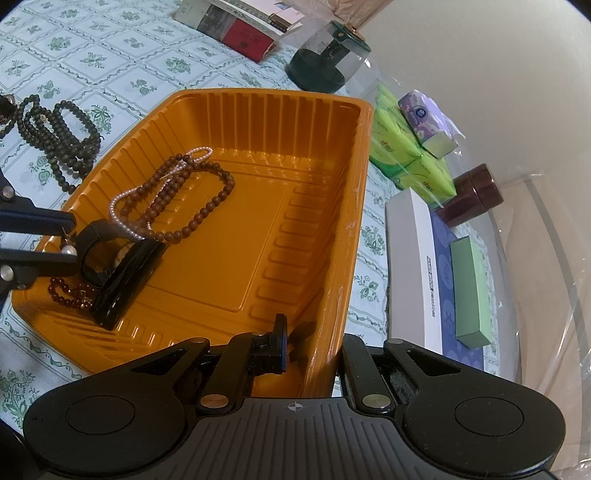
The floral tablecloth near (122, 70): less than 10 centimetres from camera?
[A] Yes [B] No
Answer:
B
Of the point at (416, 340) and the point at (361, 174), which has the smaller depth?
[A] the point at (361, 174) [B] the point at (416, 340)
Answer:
A
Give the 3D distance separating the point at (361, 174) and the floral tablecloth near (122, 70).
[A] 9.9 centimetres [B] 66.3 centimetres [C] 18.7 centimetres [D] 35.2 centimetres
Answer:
D
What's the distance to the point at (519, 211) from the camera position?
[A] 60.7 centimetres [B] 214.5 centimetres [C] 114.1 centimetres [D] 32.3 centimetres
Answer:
C
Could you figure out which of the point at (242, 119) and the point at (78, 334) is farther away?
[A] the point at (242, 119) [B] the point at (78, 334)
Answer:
A
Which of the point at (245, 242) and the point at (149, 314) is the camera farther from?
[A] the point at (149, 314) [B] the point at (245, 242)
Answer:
B
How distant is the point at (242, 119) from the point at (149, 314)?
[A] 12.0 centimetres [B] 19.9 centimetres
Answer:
B
